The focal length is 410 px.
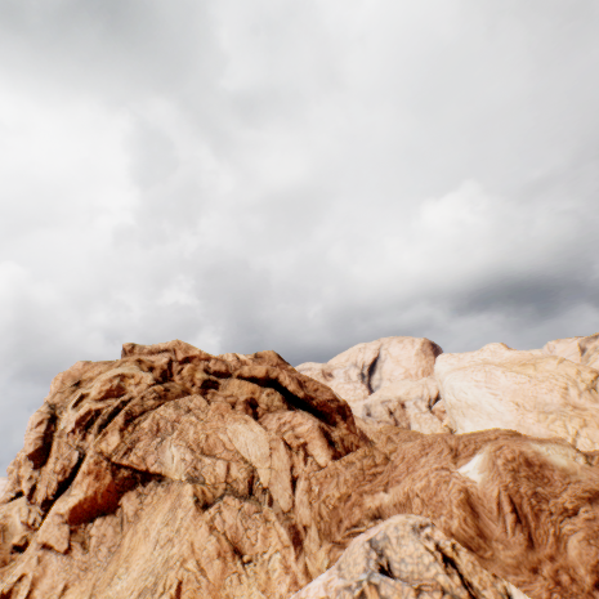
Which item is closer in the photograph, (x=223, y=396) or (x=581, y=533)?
(x=581, y=533)

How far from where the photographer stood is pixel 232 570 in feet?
80.6

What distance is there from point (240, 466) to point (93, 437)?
10.9 meters

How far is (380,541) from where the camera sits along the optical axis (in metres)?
22.4

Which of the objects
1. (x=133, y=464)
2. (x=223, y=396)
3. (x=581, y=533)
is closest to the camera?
(x=581, y=533)

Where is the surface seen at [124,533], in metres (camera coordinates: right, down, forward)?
(-11.46, 15.24, 26.48)

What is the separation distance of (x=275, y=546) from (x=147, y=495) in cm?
916

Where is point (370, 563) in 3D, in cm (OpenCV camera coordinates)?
(325, 1294, 2151)

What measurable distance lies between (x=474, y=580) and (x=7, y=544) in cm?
3772

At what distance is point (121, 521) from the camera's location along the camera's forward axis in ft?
89.0

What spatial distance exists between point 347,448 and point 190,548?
17.4 metres

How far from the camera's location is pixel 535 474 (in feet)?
77.8

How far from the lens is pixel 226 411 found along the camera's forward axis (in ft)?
110

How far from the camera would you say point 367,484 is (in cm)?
2883

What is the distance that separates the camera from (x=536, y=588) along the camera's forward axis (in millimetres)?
21335

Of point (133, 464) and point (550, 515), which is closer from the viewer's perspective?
point (550, 515)

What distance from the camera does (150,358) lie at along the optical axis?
3884 centimetres

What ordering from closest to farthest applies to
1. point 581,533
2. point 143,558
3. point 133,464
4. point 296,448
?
1. point 581,533
2. point 143,558
3. point 133,464
4. point 296,448

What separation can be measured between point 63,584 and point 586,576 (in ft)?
90.0

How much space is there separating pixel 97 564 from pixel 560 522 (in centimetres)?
2580

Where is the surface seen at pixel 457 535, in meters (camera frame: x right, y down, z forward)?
(7.78, 11.98, 22.74)

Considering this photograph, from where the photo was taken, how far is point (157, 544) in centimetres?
2499
